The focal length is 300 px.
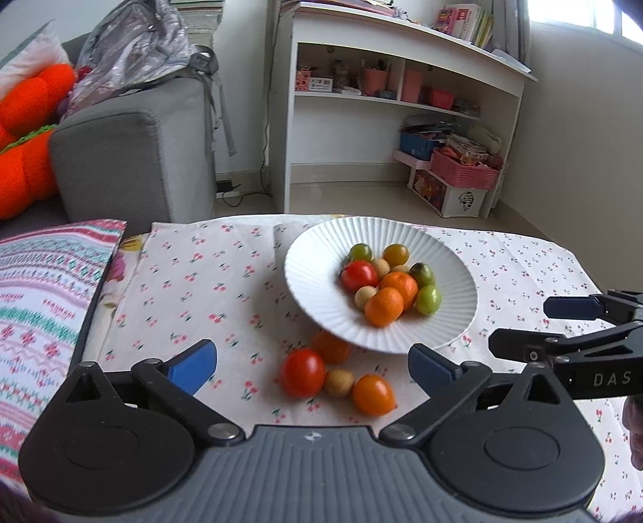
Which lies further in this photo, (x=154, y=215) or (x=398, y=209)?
(x=398, y=209)

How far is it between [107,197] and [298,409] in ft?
1.249

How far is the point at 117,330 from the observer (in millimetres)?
272

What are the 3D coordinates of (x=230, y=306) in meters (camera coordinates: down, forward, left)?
(0.034, 0.316, 0.088)

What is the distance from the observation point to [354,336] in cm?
24.8

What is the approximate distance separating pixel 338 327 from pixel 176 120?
396mm

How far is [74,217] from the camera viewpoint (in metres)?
0.350

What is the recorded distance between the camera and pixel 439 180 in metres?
1.212

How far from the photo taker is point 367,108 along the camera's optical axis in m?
1.217

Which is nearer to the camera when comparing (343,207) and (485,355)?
(485,355)

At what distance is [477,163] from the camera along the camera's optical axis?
3.507 ft

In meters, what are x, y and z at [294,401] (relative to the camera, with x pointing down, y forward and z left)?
(0.107, 0.239, 0.015)

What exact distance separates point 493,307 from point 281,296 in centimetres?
27.5

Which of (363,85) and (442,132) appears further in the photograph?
(442,132)

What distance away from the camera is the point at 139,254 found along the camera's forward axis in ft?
1.196

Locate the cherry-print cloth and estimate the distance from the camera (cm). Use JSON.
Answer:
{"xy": [226, 289], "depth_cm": 33.4}

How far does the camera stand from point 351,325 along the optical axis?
27.0 centimetres

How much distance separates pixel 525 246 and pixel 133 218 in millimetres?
681
